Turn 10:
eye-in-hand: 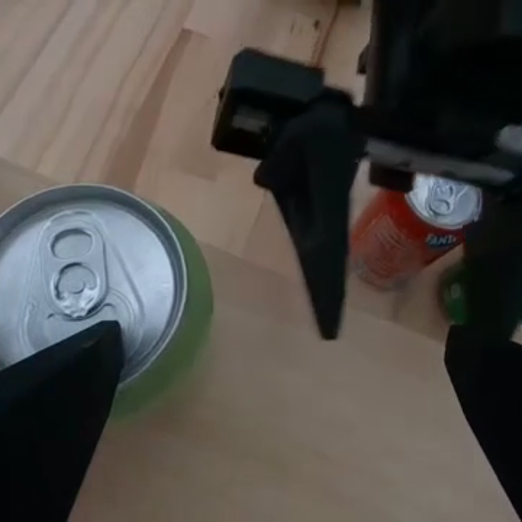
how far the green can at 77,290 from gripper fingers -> 2.0 inches from the fingertips.
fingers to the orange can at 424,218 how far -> That's about 8.2 inches.
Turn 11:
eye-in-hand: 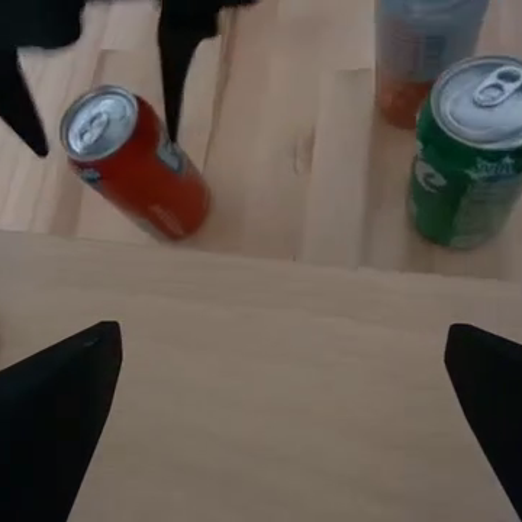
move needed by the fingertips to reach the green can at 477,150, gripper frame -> The green can at 477,150 is 3.8 inches right, 1.2 inches up and 5.0 inches forward.
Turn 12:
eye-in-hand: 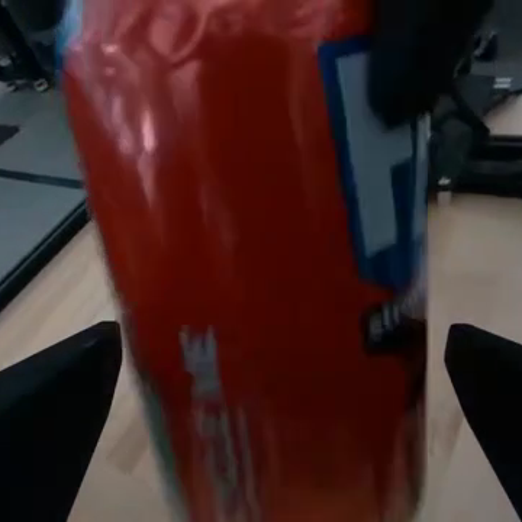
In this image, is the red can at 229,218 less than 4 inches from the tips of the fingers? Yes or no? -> yes
